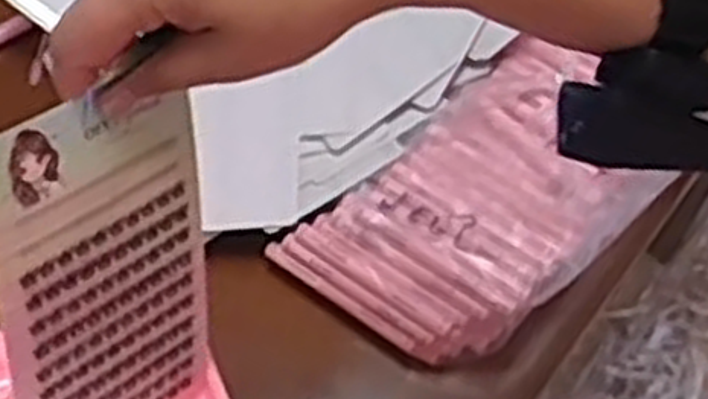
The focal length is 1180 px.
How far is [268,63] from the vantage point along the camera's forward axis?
434mm

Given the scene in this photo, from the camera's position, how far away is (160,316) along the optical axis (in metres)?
0.525

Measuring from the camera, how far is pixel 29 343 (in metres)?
0.461

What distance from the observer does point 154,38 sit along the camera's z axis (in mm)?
428

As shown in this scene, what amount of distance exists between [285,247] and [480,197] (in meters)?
0.139

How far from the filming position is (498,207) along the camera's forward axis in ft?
2.583

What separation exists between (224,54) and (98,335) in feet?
0.467

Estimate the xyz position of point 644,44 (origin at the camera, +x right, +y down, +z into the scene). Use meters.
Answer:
(0.109, -0.058, 0.450)

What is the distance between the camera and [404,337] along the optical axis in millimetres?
797

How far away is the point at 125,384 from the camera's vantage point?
52.4cm

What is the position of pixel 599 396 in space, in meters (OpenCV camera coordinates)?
(0.342, 0.276, 1.670)

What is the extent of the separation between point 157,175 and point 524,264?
35.0cm

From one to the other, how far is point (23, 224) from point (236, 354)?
42.0 centimetres

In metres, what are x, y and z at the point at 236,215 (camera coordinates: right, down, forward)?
(-0.082, 0.011, 0.814)

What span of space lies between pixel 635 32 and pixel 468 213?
34.5 centimetres

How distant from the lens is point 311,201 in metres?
0.819

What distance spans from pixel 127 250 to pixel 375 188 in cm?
32.7

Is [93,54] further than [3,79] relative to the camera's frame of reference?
No

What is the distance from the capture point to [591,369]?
5.496 ft
